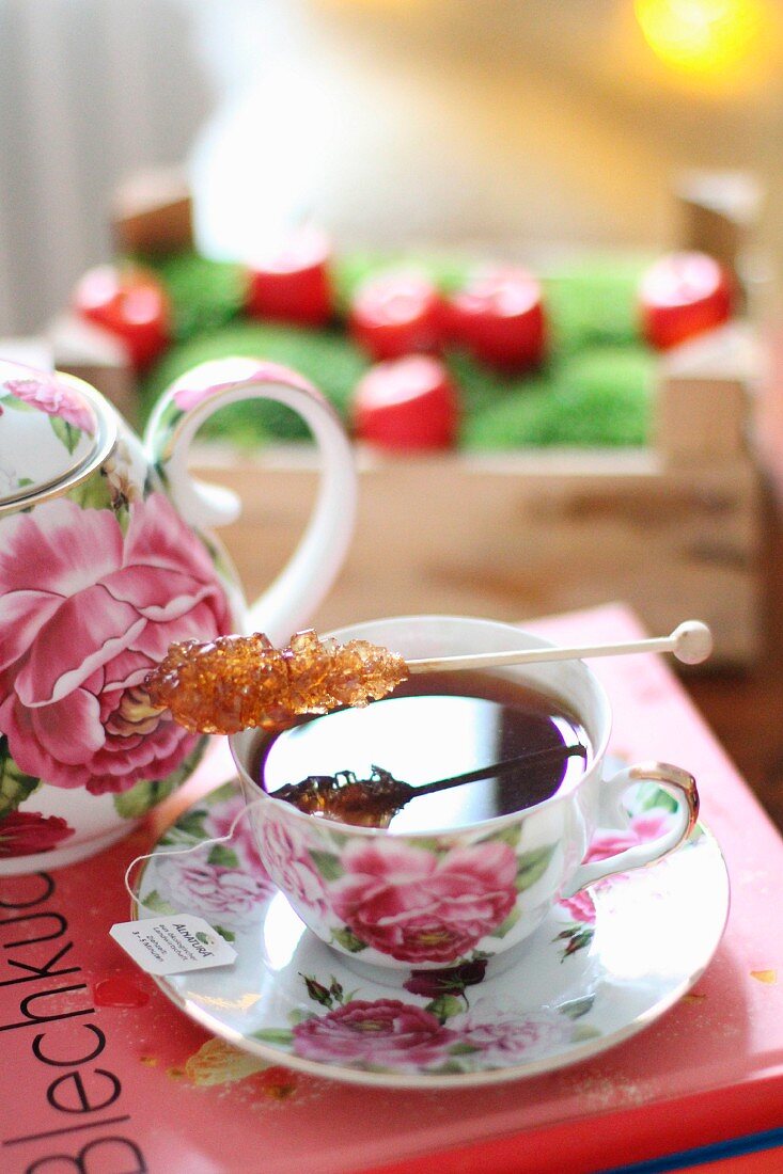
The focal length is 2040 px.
Question: What's the z-distance of the wooden crate at pixel (525, 497) from the camera, in centimeters? Number only.
Answer: 88.5

Question: Quick one: depth of the amber sugar crystal at pixel (267, 680), in centimeters? Number only.
Answer: 50.4

Question: What is the true 3D distance from the wooden skewer stick at pixel (676, 644) to the rose patterned teacup at pixel (463, 861), in centimeters? Number only.
Answer: 8.9

Question: Estimate the distance that separates the white saucer at pixel (457, 1009) and the surface at (93, 473). I need it in centimeters. Number only.
Answer: 16.6

Question: Is the wooden skewer stick at pixel (676, 644) less than 30 centimeters out from the lens? True or false?
Answer: false

Question: Camera-to-rose patterned teacup at pixel (463, 861) range, in centimeters? Number only.
Answer: 47.4

Question: In the actual world, the wooden crate at pixel (525, 497) is how far from the amber sugar crystal at pixel (267, 680), in centimeters? Number only.
Answer: 39.6

